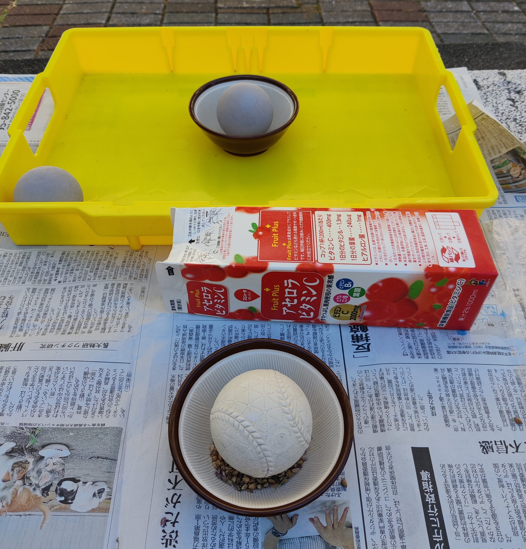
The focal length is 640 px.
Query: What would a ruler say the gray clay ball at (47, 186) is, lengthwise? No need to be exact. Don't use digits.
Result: six centimetres
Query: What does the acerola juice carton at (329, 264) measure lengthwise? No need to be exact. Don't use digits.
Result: twenty-seven centimetres
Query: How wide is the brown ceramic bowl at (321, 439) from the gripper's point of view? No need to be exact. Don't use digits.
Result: thirteen centimetres
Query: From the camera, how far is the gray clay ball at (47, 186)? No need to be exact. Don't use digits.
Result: fifty-four centimetres
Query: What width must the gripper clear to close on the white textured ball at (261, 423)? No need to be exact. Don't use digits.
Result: seven centimetres
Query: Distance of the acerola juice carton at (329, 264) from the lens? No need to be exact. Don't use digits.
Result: forty-eight centimetres
